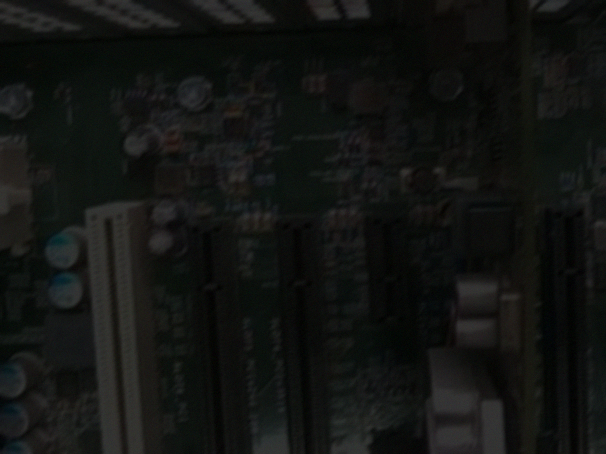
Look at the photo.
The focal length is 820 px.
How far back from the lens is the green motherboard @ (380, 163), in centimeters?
19.2 cm
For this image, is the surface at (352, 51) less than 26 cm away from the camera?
yes
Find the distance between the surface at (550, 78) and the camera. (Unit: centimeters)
18.5 cm
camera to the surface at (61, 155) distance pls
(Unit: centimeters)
20.0 cm
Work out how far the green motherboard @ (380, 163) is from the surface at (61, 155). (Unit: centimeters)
7.5 cm
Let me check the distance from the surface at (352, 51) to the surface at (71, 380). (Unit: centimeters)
10.2 cm
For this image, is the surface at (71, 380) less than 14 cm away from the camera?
no
